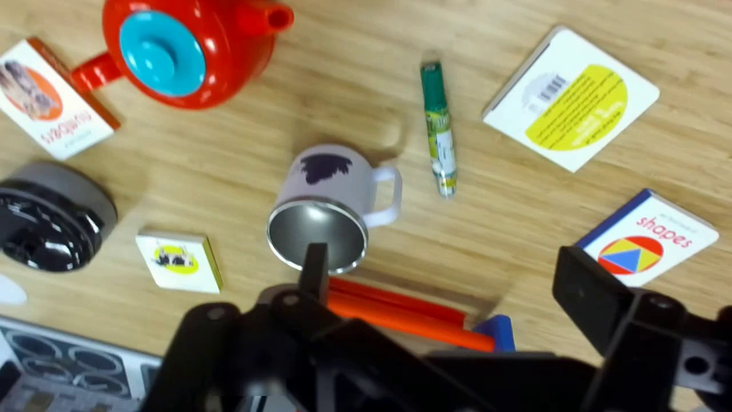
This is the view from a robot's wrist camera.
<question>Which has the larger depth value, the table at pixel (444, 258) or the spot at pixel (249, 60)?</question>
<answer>the table at pixel (444, 258)</answer>
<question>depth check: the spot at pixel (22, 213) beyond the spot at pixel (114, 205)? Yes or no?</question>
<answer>no</answer>
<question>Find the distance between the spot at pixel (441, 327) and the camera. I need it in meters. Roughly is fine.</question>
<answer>~0.50 m</answer>
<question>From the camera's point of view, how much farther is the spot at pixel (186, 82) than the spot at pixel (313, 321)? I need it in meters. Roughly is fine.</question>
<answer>~0.18 m</answer>
